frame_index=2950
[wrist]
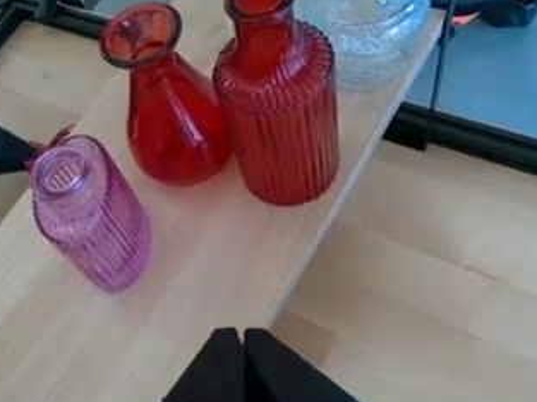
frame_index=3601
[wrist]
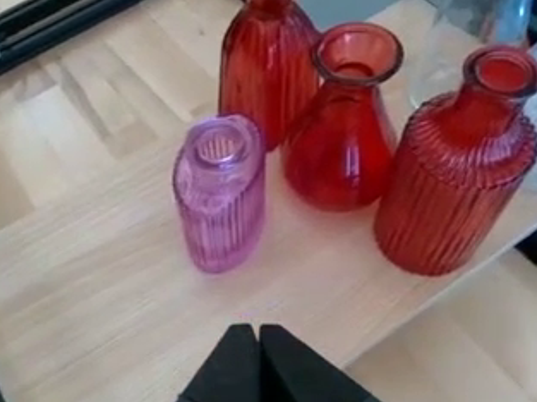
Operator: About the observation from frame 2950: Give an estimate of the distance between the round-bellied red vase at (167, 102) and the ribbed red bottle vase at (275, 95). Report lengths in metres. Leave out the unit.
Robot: 0.069
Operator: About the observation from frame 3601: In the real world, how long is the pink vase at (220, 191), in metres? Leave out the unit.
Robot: 0.089
